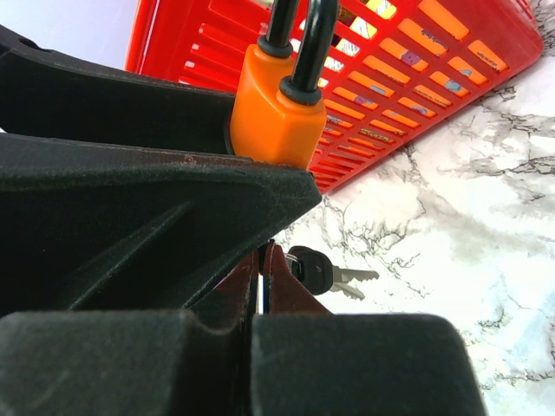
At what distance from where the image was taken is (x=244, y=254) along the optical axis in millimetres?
95

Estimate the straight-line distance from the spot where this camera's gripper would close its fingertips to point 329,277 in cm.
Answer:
4.1

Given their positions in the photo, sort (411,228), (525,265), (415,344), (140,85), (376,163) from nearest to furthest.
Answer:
(415,344)
(140,85)
(525,265)
(411,228)
(376,163)

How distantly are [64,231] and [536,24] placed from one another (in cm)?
28.6

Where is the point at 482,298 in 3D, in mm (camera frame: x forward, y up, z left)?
(222, -59, -134)

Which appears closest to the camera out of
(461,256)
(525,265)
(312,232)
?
(525,265)

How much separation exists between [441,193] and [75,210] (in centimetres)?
26.7

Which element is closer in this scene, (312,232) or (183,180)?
(183,180)

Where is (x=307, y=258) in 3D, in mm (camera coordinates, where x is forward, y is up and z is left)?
(169, -24, -14)

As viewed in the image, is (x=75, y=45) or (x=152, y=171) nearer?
(x=152, y=171)

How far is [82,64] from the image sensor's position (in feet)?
0.36

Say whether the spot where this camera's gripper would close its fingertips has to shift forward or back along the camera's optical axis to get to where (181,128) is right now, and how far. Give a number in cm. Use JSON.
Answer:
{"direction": "back", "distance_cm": 2.4}

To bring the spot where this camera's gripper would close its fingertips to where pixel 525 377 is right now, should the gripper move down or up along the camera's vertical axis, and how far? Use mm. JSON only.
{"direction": "down", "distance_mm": 75}

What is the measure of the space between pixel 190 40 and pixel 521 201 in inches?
8.96

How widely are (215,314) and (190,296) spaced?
19mm

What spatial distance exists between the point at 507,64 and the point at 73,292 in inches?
10.73

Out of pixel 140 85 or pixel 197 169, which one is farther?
pixel 140 85

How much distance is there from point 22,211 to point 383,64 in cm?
21.9

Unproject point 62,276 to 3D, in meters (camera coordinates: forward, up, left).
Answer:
(0.078, -0.016, 0.050)

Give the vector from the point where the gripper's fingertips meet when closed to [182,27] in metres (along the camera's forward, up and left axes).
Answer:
(0.034, 0.118, 0.047)

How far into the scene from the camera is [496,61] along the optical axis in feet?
0.73

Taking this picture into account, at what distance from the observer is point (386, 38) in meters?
0.20

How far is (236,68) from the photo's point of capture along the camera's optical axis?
0.725ft

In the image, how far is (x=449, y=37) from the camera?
0.20 metres

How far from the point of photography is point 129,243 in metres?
0.08

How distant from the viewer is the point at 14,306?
0.246 ft

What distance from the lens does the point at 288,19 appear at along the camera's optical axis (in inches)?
3.67
